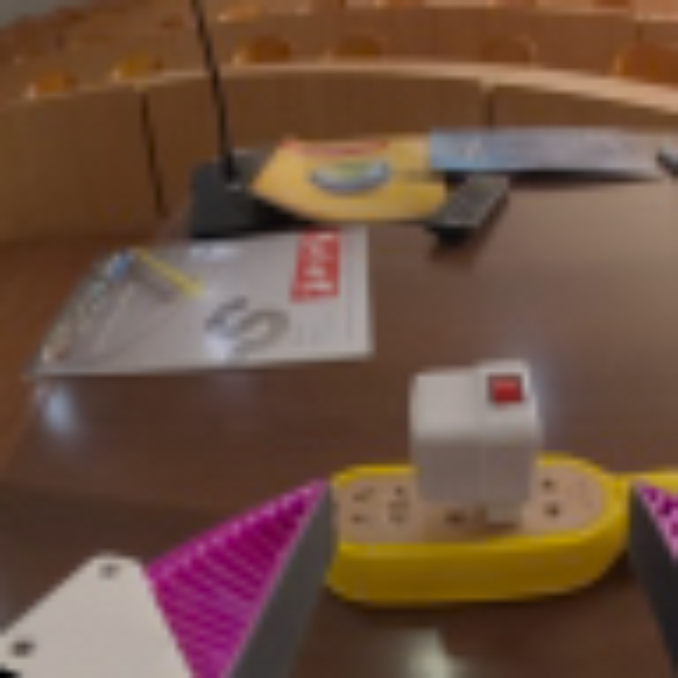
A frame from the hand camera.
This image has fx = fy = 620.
[INFO] real distance the spot at (561, 60) to the spot at (646, 38) (inches): 18.3
[INFO] camera-to-spot at (74, 321) distance (inches): 19.9
[INFO] closer to viewer the spot at (561, 60) vs the spot at (257, 293): spot at (257, 293)
[INFO] true distance the spot at (603, 540) to the spot at (74, 321) (inches): 17.5
[INFO] the spot at (610, 639) z distance from camera (inches): 8.8
